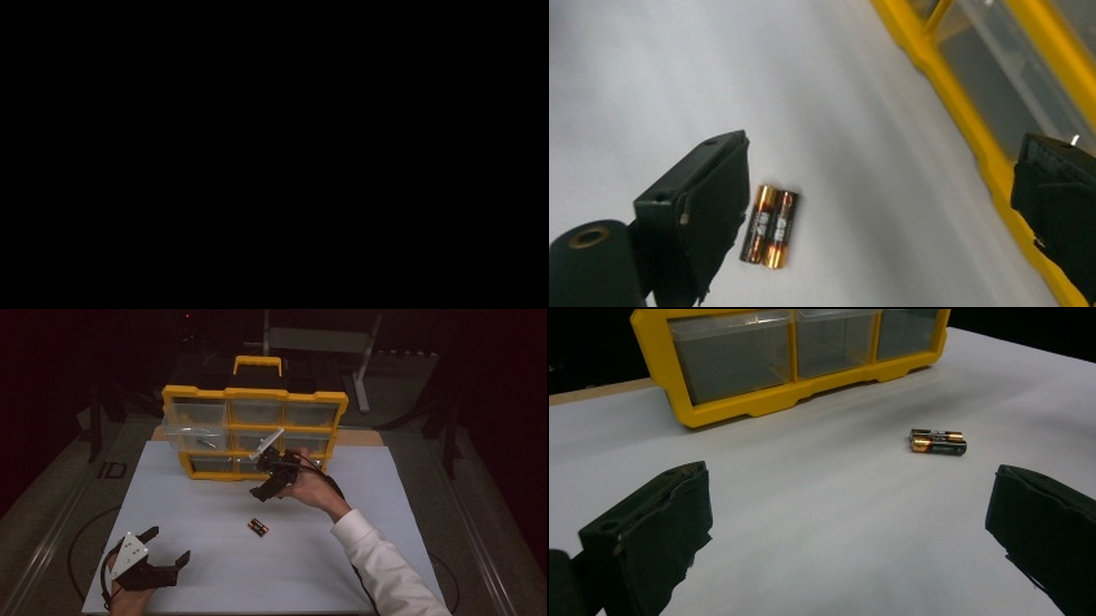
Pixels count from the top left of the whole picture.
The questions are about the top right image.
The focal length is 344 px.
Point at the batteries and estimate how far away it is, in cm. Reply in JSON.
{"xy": [770, 225], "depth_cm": 22.0}
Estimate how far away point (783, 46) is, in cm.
26.6
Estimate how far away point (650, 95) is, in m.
0.25
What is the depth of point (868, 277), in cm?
23.0
